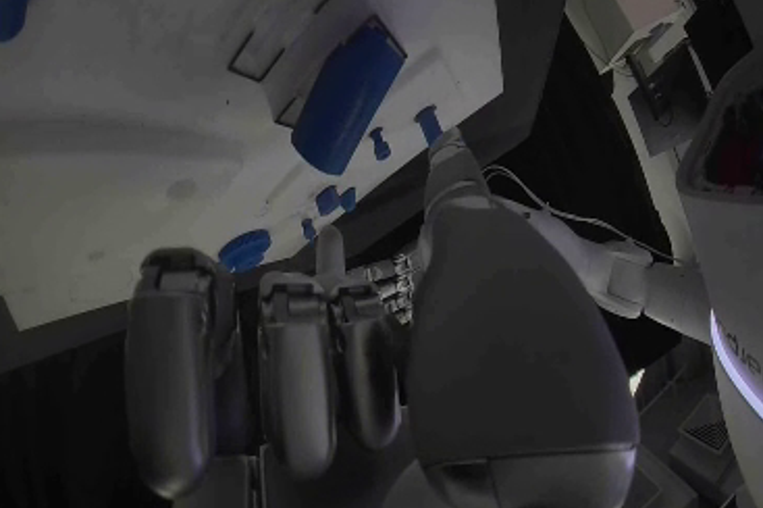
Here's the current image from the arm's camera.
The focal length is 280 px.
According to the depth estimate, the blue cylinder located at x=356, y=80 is 11cm from the camera.
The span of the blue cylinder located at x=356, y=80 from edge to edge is 3cm.
